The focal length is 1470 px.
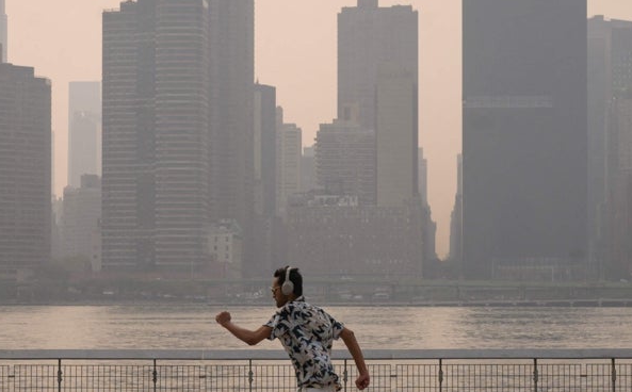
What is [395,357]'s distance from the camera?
1304 cm

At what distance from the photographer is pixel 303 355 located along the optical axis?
10.3m

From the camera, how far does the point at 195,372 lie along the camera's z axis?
2166 inches

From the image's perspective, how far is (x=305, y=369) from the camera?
1037 centimetres

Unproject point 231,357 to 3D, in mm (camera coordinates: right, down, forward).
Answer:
(-785, 1504, 13769)

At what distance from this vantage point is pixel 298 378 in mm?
10506

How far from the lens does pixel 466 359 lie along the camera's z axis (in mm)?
14182

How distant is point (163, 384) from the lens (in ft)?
141

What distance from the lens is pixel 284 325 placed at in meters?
10.3

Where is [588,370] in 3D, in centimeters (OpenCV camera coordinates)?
(1026, 656, 5590)

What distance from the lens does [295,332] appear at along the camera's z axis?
1028 centimetres

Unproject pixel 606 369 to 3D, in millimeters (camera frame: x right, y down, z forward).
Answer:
(10754, 6404, 54939)
